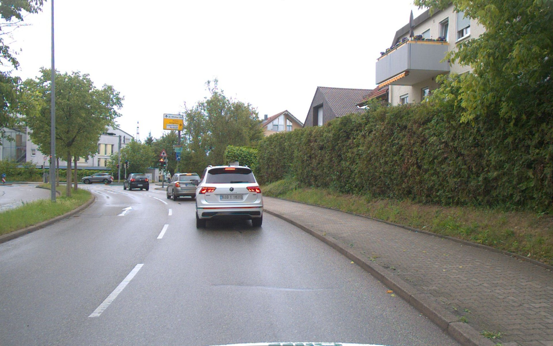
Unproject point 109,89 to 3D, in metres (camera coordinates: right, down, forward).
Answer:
(-8.40, -3.78, 22.81)

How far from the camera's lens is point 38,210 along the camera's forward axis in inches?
586

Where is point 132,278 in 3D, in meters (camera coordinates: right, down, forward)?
(-2.17, 1.51, 6.78)

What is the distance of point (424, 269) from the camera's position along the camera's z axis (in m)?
6.74

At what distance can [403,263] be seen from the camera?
7192 mm

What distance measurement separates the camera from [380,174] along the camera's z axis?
14.3 metres

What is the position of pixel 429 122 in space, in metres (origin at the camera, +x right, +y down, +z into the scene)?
(3.66, -1.10, 11.43)

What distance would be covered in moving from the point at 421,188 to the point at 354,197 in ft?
15.3

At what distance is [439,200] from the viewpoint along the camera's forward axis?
11515 mm

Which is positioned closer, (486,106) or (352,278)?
(352,278)

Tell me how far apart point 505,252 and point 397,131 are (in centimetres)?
573

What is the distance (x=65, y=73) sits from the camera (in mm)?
20869

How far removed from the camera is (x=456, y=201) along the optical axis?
1087 cm

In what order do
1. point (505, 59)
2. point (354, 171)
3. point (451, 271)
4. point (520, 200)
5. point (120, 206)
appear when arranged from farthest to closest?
point (120, 206) > point (354, 171) > point (520, 200) > point (505, 59) > point (451, 271)

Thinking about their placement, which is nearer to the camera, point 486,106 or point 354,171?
point 486,106

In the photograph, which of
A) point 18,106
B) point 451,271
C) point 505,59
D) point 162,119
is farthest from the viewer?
point 162,119

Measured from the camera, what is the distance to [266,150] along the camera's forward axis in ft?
101

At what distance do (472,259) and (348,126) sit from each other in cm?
1035

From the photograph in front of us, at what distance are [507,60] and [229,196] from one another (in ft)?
23.0

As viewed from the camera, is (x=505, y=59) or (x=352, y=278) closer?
(x=352, y=278)

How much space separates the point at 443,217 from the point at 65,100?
17.5 m

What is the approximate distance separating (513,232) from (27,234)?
439 inches

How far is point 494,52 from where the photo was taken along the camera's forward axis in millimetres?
7447
